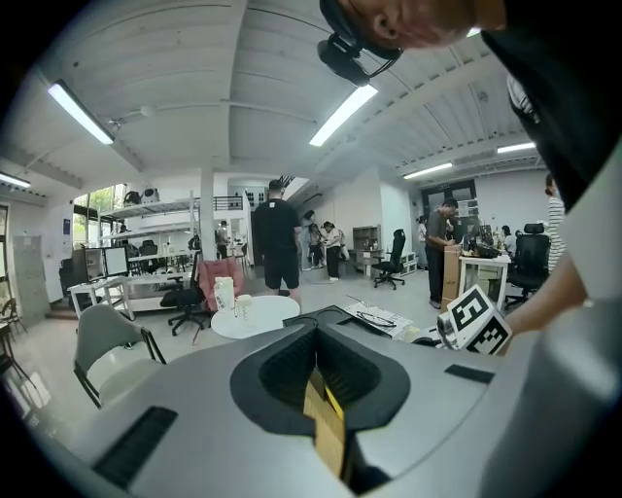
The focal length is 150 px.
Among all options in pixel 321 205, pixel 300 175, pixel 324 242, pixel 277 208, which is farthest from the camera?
pixel 321 205

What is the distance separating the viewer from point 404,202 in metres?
3.748

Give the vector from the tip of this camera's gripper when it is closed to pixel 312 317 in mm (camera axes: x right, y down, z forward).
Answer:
(-12, 172, 358)

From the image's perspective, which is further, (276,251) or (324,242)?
(324,242)

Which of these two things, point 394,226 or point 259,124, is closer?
point 259,124

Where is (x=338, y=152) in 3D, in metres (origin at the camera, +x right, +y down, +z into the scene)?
(0.480, -1.897, 2.514)

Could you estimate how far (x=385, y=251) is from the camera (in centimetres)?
341.5

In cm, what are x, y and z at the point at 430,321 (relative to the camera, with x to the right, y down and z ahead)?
(145.2, 88.9, 145.4)

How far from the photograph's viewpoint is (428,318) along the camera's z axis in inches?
59.96

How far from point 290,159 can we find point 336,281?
9.973ft

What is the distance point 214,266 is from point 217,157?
7.220ft

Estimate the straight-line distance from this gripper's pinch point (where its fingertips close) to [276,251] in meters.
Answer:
1.447

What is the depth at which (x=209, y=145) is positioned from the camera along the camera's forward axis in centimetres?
194.8

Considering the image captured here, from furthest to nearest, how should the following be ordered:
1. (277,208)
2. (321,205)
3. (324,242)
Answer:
(321,205) > (324,242) > (277,208)

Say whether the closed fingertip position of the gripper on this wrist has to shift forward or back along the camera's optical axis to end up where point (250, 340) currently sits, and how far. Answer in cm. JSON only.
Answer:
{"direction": "back", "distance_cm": 2.7}

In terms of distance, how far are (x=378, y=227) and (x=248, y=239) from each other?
4.195m

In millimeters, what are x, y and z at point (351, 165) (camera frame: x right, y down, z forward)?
(948, -2142, 3365)

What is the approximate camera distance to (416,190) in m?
4.114

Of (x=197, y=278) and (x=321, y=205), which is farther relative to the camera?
(x=321, y=205)

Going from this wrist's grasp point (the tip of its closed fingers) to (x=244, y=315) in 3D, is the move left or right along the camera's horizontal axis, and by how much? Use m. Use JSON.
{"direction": "left", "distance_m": 0.305}

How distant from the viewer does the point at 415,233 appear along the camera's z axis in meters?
4.048

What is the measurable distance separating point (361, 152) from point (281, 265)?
287.3cm

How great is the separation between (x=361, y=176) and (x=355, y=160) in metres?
0.630

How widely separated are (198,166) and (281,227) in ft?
8.176

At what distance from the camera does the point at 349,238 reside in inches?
169.59

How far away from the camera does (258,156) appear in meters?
2.634

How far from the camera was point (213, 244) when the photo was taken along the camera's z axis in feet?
8.077
